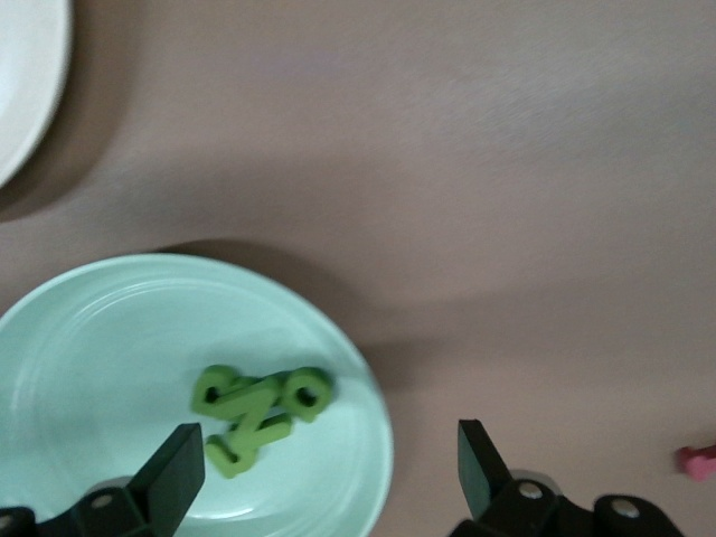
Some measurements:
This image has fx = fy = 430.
[INFO] three-part TCP move to the pale green plate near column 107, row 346 (mm): 115 to the left, 16 up, 54 forward
